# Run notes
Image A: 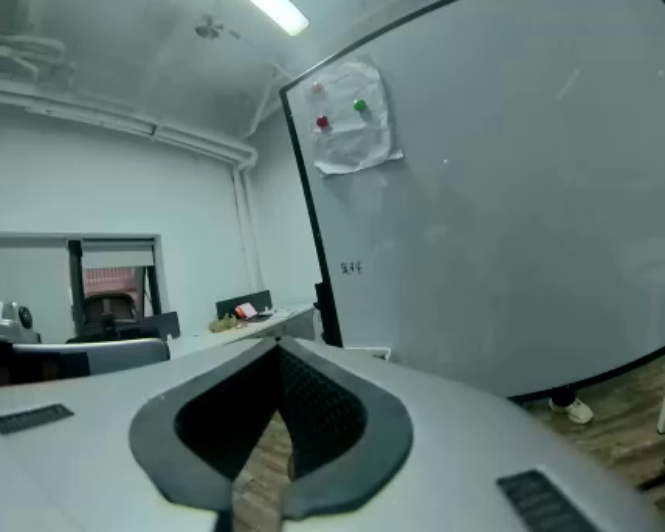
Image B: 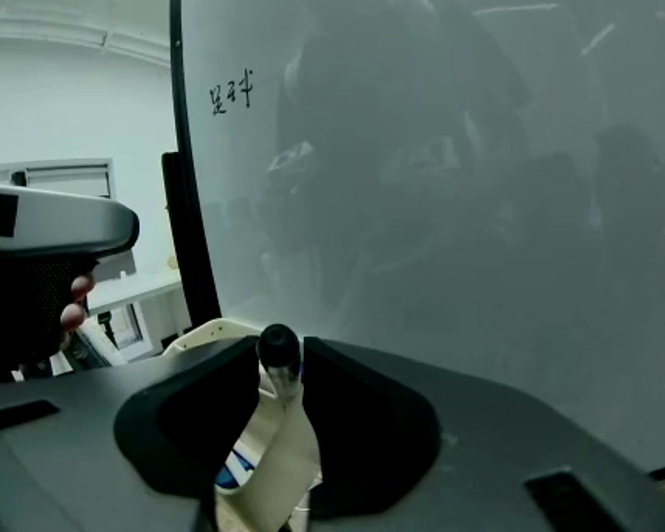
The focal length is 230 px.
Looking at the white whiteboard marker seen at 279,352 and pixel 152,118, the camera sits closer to the white whiteboard marker seen at 279,352.
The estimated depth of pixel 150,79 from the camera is 137 cm.
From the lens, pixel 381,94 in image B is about 10 cm away.
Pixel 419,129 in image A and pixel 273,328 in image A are 209 cm apart.
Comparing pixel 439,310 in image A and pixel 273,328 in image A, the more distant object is pixel 273,328 in image A.
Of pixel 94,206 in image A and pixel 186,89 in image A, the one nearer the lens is pixel 94,206 in image A.
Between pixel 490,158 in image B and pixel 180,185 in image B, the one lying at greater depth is pixel 180,185 in image B.
